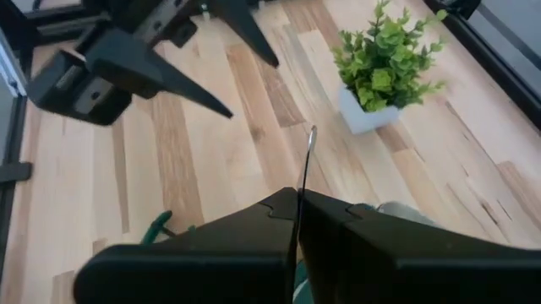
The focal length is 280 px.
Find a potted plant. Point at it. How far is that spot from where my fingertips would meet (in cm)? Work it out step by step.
Where the fingertips would meet: at (297, 200), depth ≈ 10.9 cm
Potted plant: at (382, 58), depth ≈ 27.9 cm
Ahead = object depth - fingertip depth = 27.9 - 10.9 = 17.0 cm
Right of the fingertips ≈ 10.3 cm
Down from the fingertips ≈ -11.6 cm
Straight-line distance = sqrt(ahead^2 + right^2 + down^2) = sqrt(17.0^2 + 10.3^2 + (-11.6)^2) = 23.0 cm
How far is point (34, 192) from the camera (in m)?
0.357
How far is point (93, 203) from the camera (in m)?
0.351
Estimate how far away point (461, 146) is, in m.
0.389
